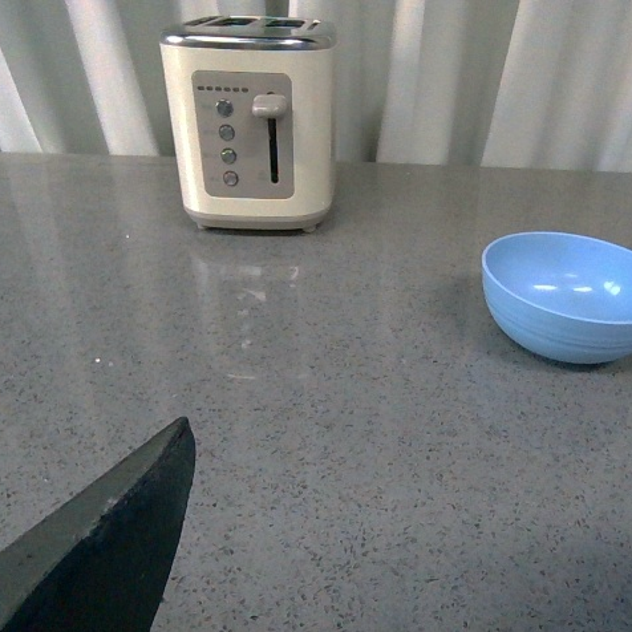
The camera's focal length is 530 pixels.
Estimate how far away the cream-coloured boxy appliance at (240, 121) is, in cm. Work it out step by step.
Physical size ≈ 14.7 cm
Edges: (172, 121), (334, 123)
Size in the image = √((334 − 172)² + (123 − 121)²) = 162 px
Depth = focal length × physical size ÷ size in the image = 530 × 14.7 ÷ 162 = 48.1 cm
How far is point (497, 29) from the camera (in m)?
0.696
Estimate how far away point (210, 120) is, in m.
0.467
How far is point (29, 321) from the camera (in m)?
0.394
